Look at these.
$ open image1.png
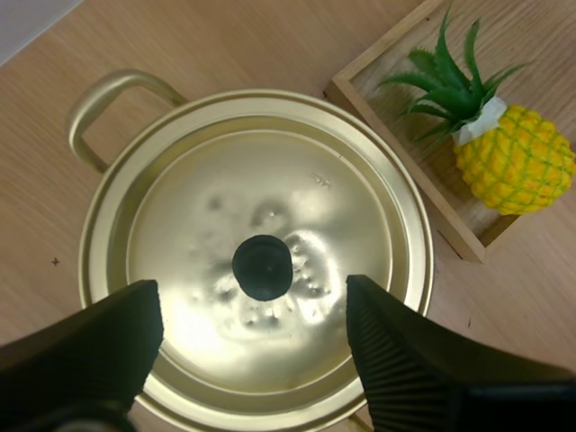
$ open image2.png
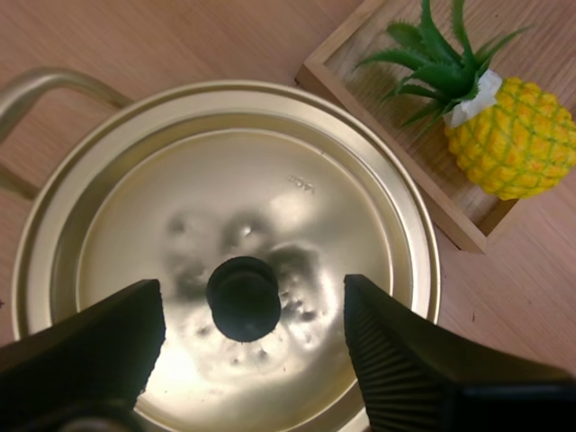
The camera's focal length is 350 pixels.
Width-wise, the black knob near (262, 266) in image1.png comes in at 0.025 m.
